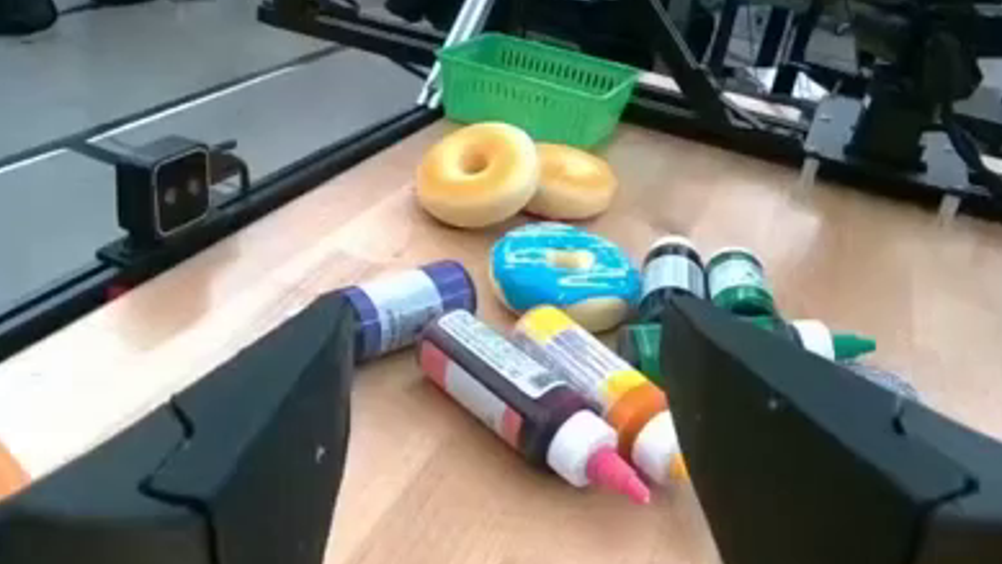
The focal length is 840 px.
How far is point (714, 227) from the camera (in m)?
0.571
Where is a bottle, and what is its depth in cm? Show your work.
Position in the image: (503, 387)
Endpoints: (429, 324), (645, 502)
Size in pixels = sqrt((645 - 429)^2 + (502 - 324)^2) = 280 px
Physical size ≈ 12.0 cm
Depth = focal length * physical size / size in pixels = 840 * 12.0 / 280 = 36.0 cm
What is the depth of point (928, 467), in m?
0.062
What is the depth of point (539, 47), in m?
0.719
